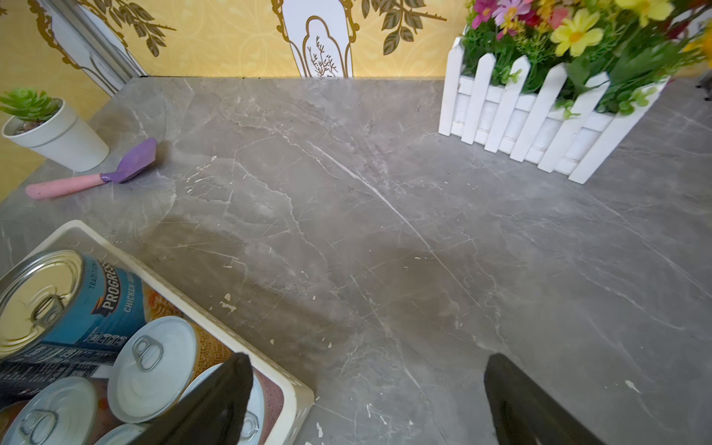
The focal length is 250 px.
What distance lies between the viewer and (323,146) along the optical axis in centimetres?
41.7

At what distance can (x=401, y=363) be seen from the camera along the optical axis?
0.249 m

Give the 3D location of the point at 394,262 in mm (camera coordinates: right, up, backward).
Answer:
(37, -43, -302)

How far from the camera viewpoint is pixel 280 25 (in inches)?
19.12

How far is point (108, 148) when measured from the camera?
48.0 centimetres

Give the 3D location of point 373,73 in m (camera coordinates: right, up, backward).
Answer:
(0.020, 0.289, -0.516)

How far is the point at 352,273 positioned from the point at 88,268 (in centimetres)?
24.1

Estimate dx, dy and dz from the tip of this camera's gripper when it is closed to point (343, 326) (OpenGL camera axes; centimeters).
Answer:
(-2.2, -5.3, -17.7)

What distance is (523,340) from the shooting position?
0.246 m

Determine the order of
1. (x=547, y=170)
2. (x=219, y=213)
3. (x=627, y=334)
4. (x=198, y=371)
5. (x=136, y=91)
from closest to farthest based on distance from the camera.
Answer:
1. (x=198, y=371)
2. (x=627, y=334)
3. (x=547, y=170)
4. (x=219, y=213)
5. (x=136, y=91)

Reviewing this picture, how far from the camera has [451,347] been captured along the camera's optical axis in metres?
0.251

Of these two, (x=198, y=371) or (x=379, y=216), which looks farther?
(x=379, y=216)

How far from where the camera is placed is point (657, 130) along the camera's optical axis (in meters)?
0.344

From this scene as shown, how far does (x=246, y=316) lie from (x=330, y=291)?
101 mm

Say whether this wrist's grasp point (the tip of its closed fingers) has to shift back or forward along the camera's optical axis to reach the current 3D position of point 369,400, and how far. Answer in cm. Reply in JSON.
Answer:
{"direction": "forward", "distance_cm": 14.2}

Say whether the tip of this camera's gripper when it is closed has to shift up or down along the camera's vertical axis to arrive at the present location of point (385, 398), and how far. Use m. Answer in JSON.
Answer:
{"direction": "down", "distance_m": 0.103}

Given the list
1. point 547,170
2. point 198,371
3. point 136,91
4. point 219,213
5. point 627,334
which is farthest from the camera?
point 136,91

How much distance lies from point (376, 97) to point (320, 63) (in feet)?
0.523

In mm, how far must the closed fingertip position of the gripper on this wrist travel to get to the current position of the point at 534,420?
53

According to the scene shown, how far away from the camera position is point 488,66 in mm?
286

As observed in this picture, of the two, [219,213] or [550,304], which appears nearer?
[550,304]

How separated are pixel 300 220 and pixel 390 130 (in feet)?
0.677

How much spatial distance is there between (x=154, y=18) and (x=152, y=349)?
64.3 centimetres

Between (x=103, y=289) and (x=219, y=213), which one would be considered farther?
(x=219, y=213)

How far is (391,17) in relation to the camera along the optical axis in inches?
17.19

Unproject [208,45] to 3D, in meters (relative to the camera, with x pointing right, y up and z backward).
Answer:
(-0.340, 0.365, -0.545)

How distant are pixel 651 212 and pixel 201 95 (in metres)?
0.774
